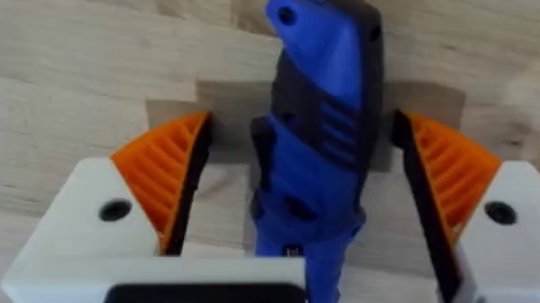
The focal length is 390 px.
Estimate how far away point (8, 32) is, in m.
0.190
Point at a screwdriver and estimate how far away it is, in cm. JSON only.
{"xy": [317, 136], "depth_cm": 17.5}
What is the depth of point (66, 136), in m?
0.213
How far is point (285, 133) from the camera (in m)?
0.184
